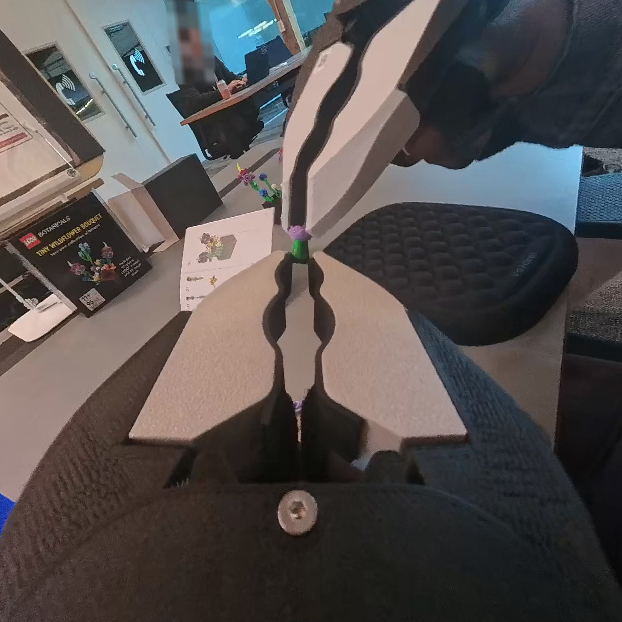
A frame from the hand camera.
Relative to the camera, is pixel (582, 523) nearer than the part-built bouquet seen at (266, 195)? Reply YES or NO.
YES
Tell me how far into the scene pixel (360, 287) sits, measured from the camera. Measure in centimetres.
10 centimetres
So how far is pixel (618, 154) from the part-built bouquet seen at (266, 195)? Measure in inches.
66 inches
